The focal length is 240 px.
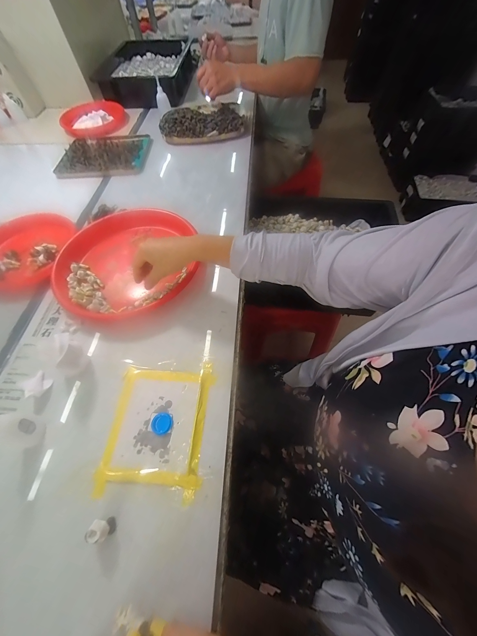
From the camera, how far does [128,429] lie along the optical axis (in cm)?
34.8

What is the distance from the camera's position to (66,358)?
36.1 centimetres

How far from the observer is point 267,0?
81.6 cm

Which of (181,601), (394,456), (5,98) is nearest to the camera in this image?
(394,456)

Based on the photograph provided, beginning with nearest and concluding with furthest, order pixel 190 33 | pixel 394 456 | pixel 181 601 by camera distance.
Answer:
pixel 394 456 < pixel 181 601 < pixel 190 33

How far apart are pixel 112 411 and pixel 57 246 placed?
1.441 feet

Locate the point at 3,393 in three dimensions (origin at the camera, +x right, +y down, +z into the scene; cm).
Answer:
(-38.4, 12.3, 38.8)

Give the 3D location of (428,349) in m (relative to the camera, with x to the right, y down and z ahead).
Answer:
(0.164, 0.028, 0.205)

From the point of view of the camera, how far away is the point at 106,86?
933 mm

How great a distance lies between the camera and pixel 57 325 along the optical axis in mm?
452

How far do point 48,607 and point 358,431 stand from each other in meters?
0.392

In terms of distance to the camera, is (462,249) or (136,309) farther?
(136,309)

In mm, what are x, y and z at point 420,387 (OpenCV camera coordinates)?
(156, 59, 203)

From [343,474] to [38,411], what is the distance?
1.423ft

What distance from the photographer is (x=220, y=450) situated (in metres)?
0.332

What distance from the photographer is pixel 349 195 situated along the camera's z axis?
2060mm

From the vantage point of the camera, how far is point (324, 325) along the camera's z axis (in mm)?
744

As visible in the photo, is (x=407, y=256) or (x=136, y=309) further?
(x=136, y=309)

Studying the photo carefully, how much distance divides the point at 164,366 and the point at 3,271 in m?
0.443

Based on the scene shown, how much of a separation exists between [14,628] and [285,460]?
1.470 ft

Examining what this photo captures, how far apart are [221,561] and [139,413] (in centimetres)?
20.9

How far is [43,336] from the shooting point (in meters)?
0.441
